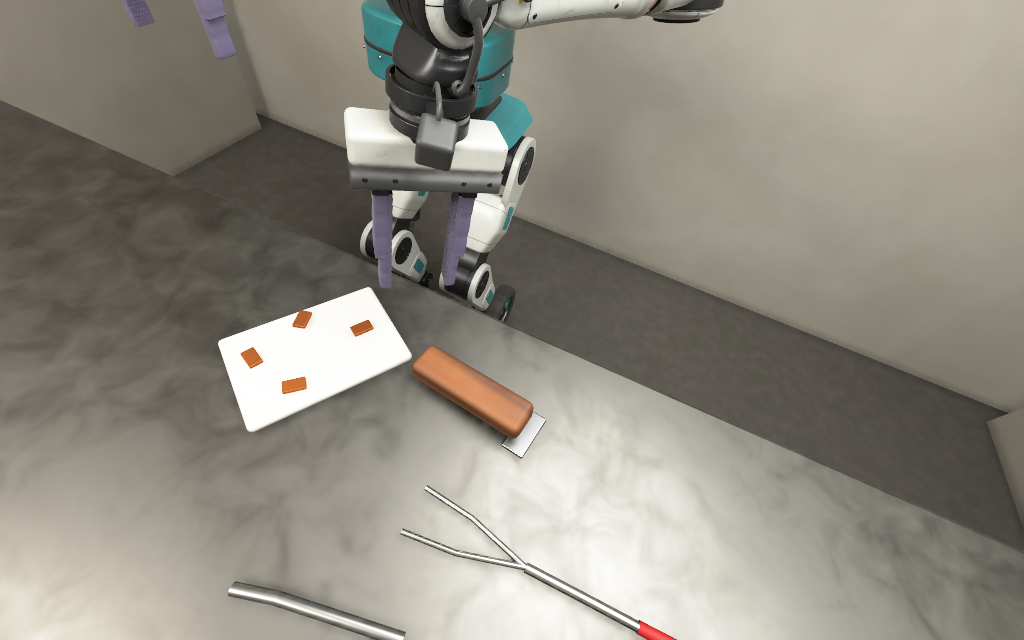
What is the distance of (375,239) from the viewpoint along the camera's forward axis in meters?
0.393

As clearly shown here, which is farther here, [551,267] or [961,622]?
[551,267]

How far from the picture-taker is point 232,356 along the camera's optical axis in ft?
1.641

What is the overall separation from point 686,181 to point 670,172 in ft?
0.229

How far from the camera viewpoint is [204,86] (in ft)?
5.929

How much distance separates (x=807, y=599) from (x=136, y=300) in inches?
34.81

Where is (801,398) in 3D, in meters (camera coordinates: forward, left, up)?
(1.590, -1.124, -0.305)

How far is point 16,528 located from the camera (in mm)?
382

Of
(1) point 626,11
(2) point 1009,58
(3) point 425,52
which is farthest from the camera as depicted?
(2) point 1009,58

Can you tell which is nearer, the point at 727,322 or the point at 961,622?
the point at 961,622

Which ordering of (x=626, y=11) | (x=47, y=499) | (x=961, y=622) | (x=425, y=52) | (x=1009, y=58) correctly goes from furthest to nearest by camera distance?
(x=1009, y=58) > (x=961, y=622) > (x=47, y=499) > (x=626, y=11) > (x=425, y=52)

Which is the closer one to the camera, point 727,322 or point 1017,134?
point 1017,134

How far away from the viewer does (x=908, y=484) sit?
4.697 ft

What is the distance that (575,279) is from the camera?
1.806 metres

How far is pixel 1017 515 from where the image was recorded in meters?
1.419

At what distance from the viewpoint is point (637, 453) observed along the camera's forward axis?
512 mm

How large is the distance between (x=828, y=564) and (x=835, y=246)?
4.719 ft

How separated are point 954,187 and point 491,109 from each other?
142.2cm

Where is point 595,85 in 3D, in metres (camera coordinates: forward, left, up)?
(1.447, -0.295, 0.829)

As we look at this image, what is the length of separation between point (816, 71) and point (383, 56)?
3.986ft

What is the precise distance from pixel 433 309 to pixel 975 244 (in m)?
1.785

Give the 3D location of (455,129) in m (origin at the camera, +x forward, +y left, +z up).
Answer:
(0.258, 0.036, 0.120)

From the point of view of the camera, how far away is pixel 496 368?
557mm
